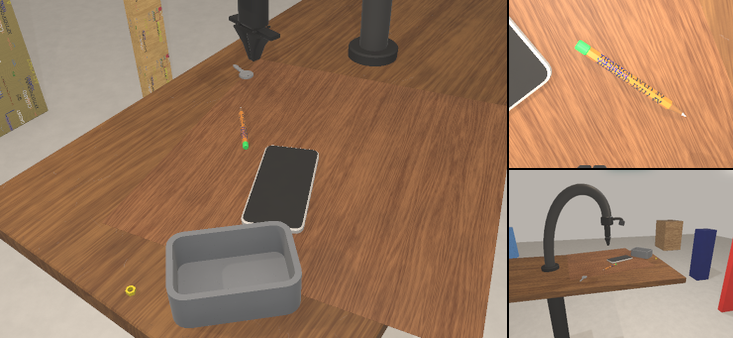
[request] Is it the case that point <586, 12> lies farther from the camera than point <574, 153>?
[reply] Nope
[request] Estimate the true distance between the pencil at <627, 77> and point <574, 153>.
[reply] 8.6 cm
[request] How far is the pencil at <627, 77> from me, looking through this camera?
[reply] 23.0 cm
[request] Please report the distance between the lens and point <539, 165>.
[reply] 26.1 cm
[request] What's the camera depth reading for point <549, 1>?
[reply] 22.0 cm
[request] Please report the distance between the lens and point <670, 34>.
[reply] 22.9 cm
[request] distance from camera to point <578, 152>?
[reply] 25.7 cm
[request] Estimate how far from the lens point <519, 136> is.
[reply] 25.2 cm
